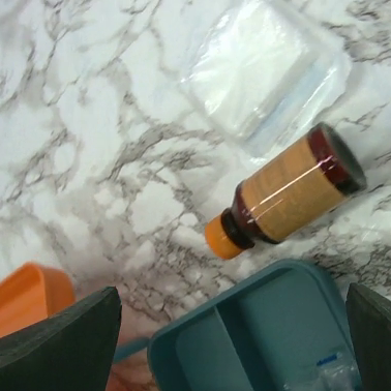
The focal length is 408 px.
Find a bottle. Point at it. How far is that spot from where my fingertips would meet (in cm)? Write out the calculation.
Where the fingertips would meet: pixel (232, 296), depth ≈ 14.9 cm
Bottle: pixel (287, 192), depth ≈ 22.0 cm
Ahead = object depth − fingertip depth = 22.0 − 14.9 = 7.1 cm
Right of the fingertips ≈ 2.7 cm
Down from the fingertips ≈ -4.6 cm
Total distance = √(ahead² + right² + down²) = √(7.1² + 2.7² + (-4.6)²) = 8.9 cm
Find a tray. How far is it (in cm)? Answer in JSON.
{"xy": [246, 375], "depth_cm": 26.2}
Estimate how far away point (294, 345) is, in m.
0.27
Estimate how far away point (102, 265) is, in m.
0.37
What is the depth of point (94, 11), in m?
0.35
